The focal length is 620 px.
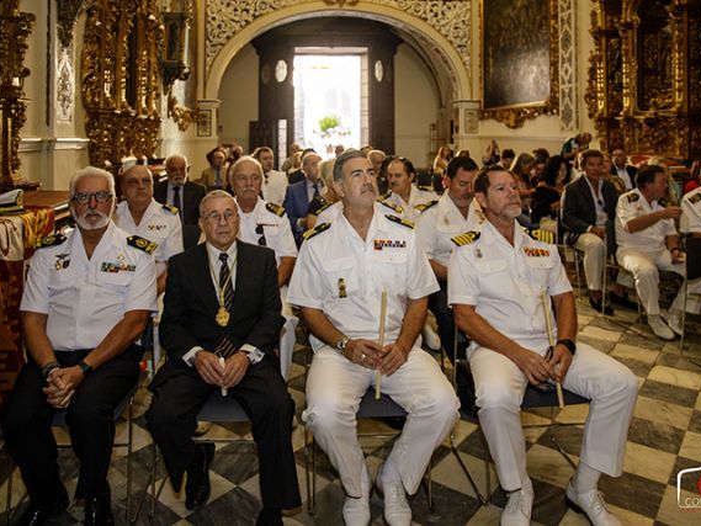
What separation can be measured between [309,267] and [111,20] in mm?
4745

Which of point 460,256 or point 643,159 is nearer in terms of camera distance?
point 460,256

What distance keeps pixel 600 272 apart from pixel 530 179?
11.0ft

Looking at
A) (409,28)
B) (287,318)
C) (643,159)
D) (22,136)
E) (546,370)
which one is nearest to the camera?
(546,370)

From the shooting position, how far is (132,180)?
3.99 m

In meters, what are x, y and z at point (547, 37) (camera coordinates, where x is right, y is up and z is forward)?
(3.64, 4.16, 11.43)

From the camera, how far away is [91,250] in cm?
279

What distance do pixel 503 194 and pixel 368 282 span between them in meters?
0.74

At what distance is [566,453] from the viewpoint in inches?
121

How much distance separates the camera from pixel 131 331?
8.75ft

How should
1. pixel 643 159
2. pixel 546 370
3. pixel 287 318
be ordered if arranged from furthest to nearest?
pixel 643 159 → pixel 287 318 → pixel 546 370

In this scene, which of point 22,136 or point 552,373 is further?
point 22,136

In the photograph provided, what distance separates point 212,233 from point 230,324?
41cm

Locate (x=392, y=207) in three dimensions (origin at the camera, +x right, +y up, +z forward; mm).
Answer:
(258, 341, 3816)

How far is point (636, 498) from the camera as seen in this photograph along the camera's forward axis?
2.67m

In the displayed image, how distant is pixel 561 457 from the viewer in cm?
305

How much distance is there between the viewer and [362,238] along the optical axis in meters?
2.89

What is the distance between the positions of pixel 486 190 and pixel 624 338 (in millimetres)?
2704

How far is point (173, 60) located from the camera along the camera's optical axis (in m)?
9.27

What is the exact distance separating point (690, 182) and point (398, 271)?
528 centimetres

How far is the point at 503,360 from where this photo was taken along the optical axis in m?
2.60

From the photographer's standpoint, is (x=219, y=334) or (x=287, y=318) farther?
(x=287, y=318)

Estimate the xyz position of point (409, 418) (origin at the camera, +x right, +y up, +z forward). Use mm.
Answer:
(234, -615, 2458)
